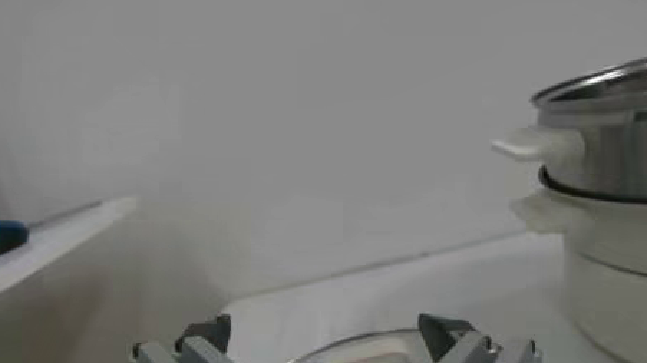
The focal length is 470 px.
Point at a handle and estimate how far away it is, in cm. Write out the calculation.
Location: (537, 142)
Endpoints: (492, 144), (584, 144)
Size in pixels = 584 - 492 = 92 px
Real size ~ 7.4 cm
Depth = focal length * real size / size in pixels = 470 * 7.4 / 92 = 37.8 cm
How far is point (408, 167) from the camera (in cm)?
69.4
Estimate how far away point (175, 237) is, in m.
0.74
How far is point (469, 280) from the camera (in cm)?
60.2
